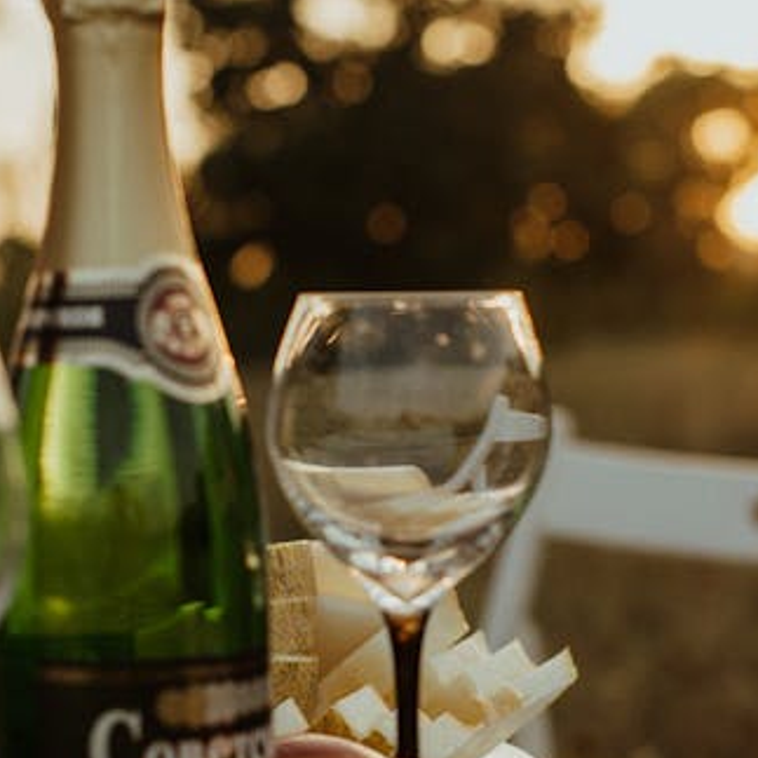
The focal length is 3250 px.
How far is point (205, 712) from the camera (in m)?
0.98
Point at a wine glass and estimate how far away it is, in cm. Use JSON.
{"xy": [409, 447], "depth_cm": 104.5}
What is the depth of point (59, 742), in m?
0.98
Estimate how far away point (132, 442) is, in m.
1.07
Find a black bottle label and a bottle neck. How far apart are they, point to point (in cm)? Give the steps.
Black bottle label: at (139, 726), depth ≈ 97.2 cm
Bottle neck: at (113, 151), depth ≈ 104.8 cm
Difference in the image plane ≈ 18.2 cm
Depth difference = 104.8 - 97.2 = 7.6 cm
Straight-line distance = √(difference in the image plane² + depth difference²) = √(18.2² + 7.6²) = 19.7 cm
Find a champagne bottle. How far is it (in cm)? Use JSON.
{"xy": [123, 425], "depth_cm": 106.5}
